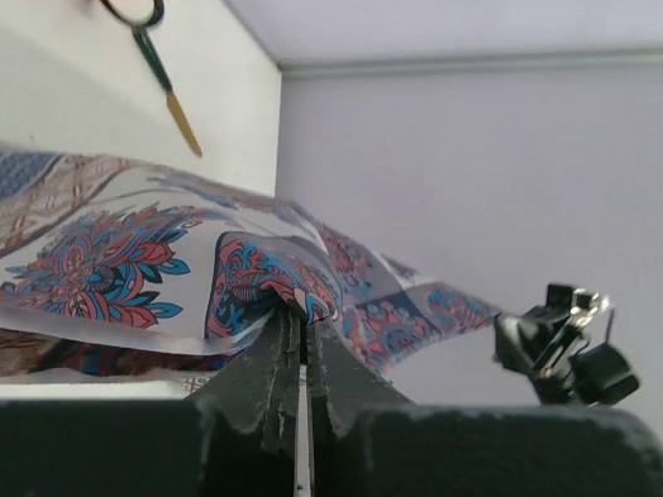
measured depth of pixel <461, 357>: 95 centimeters.
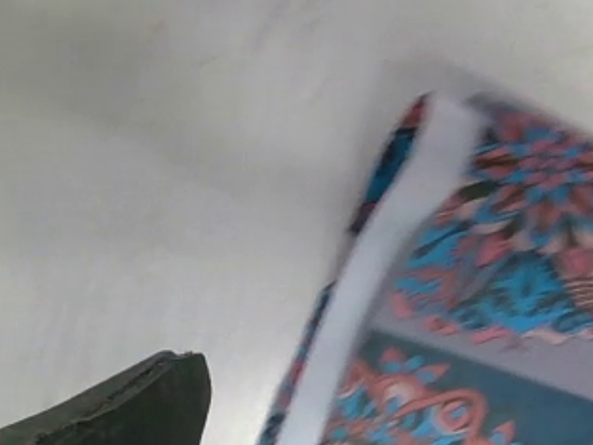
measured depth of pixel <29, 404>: 20 centimeters.
